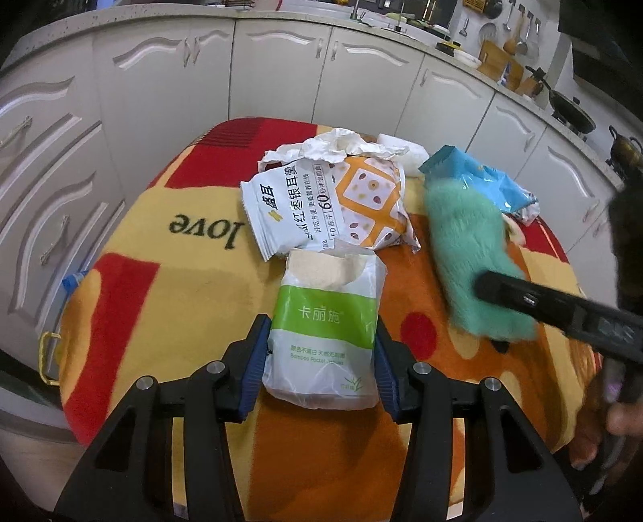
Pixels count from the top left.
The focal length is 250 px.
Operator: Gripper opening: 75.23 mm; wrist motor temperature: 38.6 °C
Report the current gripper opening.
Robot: The gripper opening is 75.23 mm.
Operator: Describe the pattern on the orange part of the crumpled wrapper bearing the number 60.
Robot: Pale shapes with reddish dots
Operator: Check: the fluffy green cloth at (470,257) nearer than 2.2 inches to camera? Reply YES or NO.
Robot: NO
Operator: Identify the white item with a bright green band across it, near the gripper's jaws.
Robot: It is a small plastic-wrapped package that looks like a pack of tissues.
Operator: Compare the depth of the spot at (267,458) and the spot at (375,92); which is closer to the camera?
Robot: The spot at (267,458)
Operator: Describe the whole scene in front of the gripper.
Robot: A black gripper with blue inner pads reaches toward a white and green package on a colorful red, yellow and orange tablecloth. Crumpled wrappers, a blue plastic package and a fluffy mint-green item lie further back on the table. The setting is a kitchen with white cabinets, a pale countertop and hanging utensils, and part of a person's hand shows at the right.
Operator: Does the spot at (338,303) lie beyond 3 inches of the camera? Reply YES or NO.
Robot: YES
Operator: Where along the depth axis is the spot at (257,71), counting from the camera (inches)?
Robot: Approximately 35.9 inches
